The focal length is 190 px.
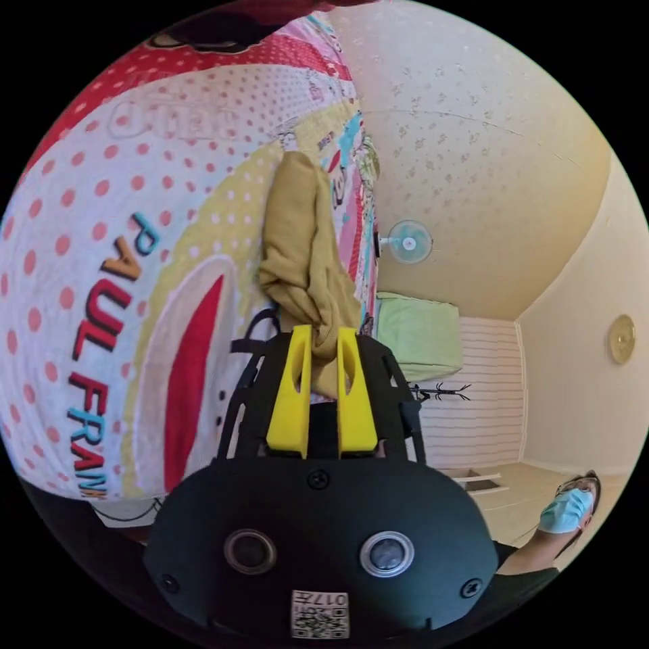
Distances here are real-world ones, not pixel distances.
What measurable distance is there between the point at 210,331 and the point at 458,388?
2732 millimetres

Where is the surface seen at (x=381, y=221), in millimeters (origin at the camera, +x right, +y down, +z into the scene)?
(463, -952, 1448)

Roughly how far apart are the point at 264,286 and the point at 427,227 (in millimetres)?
1756

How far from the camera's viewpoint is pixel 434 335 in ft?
6.859

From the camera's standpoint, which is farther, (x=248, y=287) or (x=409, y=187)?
(x=409, y=187)

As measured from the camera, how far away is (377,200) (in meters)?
1.273

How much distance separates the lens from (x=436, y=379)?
2.114 meters

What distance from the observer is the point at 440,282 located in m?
1.942

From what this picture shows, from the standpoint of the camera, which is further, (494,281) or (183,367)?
(494,281)

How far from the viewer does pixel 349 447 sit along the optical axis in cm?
6.1

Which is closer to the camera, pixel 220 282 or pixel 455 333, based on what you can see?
pixel 220 282

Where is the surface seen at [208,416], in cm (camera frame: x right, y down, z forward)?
(-8.4, 5.9, 11.2)

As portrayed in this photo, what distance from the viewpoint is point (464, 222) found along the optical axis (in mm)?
1212

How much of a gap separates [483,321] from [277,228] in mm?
3227

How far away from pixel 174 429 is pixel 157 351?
5.0cm

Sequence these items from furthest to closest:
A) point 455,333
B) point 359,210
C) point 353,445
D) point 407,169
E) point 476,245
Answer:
point 455,333 → point 476,245 → point 407,169 → point 359,210 → point 353,445

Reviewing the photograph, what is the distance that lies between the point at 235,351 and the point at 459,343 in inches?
100.16

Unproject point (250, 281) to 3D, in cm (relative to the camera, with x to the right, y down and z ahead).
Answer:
(-6.6, -4.3, 15.3)

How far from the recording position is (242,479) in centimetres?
4.4

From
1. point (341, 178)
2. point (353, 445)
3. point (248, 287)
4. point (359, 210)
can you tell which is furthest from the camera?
point (359, 210)

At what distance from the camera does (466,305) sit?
2.173 meters

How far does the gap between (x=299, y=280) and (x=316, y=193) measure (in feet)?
0.358

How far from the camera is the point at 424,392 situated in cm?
206.0
